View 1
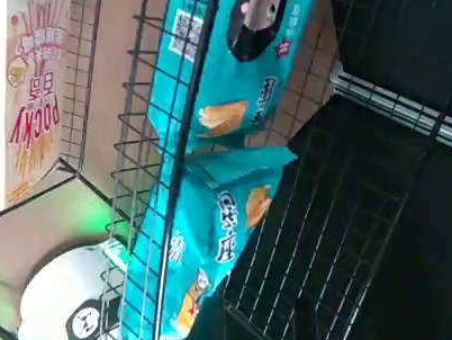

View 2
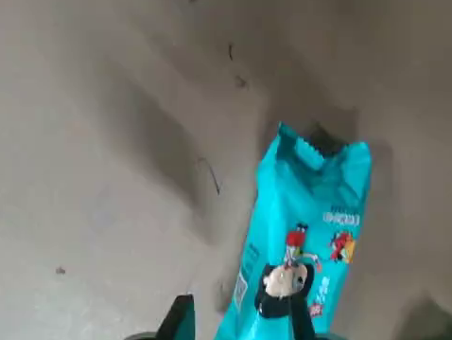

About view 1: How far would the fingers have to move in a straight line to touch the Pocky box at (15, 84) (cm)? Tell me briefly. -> 23.0 cm from the fingertips.
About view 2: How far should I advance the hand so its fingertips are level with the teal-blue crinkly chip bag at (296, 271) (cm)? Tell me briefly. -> About 1.1 cm, forward only.
